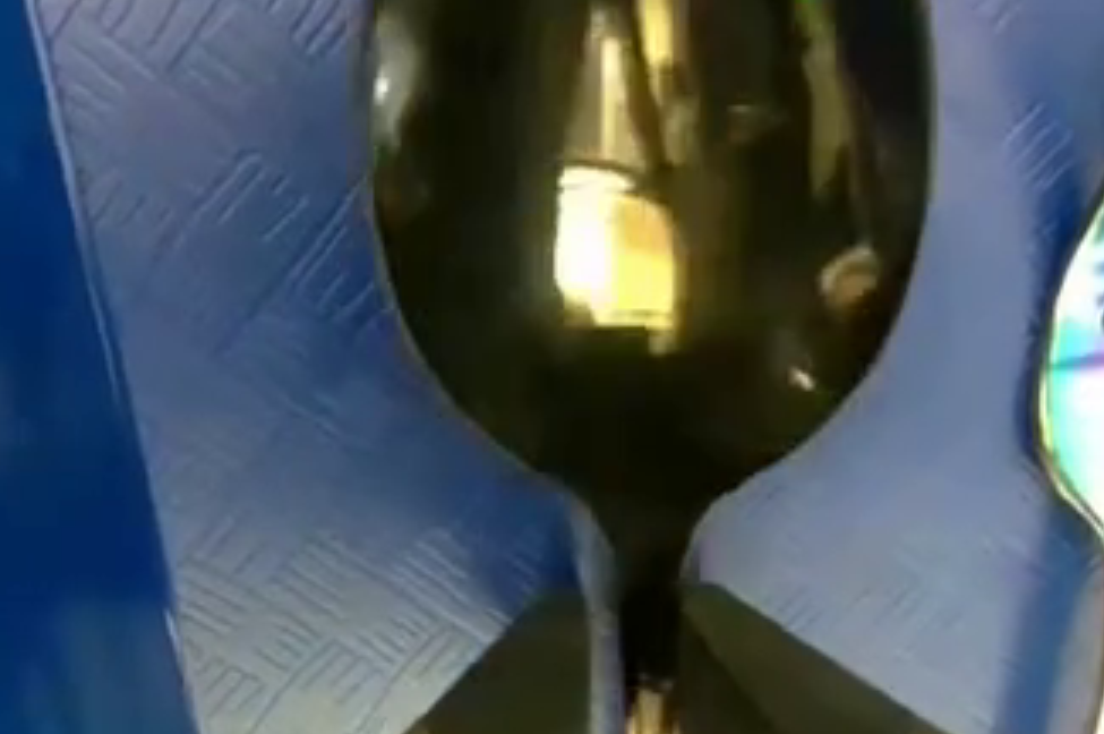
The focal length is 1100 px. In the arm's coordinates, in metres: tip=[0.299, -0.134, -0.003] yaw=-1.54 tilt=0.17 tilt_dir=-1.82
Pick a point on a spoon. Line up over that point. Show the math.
Spoon: pixel (650, 144)
Spot straight below the gripper: (621, 635)
Error right in the picture ≈ -0.002 m
Error up in the picture ≈ 0.048 m
Picture right, in the arm's axes = (cos(yaw), sin(yaw)) = (cos(-1.54), sin(-1.54)) = (0.031, -1.000)
Picture up, in the arm's axes = (-sin(yaw), cos(yaw)) = (1.000, 0.031)
Move = error right × picture right + error up × picture up = -0.002 × (0.031, -1.000) + 0.048 × (1.000, 0.031) = (0.048, 0.003) m
New position = tip + move = (0.299, -0.134) + (0.048, 0.003) = (0.347, -0.131) m
Length of the move = √(0.048² + 0.003²) = 0.048 m
Lined up already (within 0.02 m)? 0.048 ≥ 0.02, so no
